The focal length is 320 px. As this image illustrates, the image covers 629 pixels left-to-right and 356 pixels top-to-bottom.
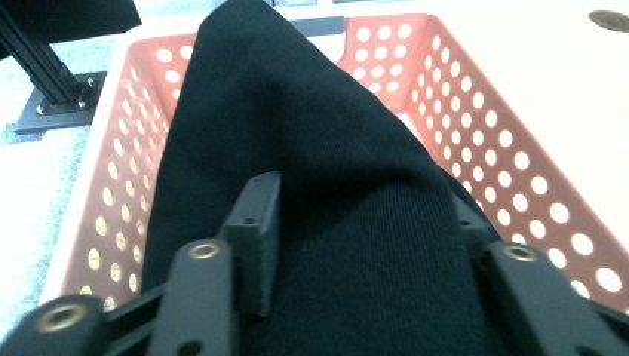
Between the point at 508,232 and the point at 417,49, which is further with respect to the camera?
the point at 417,49

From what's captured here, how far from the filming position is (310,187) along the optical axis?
0.09 metres

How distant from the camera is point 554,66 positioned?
31.5 centimetres

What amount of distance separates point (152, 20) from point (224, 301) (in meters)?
1.84

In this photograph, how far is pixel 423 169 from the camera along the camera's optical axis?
83mm

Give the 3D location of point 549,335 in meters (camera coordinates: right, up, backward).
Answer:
(0.036, -0.024, -0.048)

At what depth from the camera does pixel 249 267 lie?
2.83 inches

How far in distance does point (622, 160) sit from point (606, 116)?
0.05 m

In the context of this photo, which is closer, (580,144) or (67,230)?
(67,230)

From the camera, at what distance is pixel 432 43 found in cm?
22.2

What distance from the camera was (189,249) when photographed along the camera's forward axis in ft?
0.23

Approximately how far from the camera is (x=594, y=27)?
35.6 cm

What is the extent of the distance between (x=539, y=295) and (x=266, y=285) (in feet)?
0.17

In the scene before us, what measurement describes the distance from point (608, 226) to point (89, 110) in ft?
4.65

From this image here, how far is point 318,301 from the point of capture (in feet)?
0.23

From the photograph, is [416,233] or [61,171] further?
[61,171]

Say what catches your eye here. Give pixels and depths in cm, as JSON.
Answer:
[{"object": "basket wall", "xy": [519, 184], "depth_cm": 16.1}, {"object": "cloth", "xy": [297, 111], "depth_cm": 9.8}]

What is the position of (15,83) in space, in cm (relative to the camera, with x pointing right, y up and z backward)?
(-117.5, 37.0, -126.1)
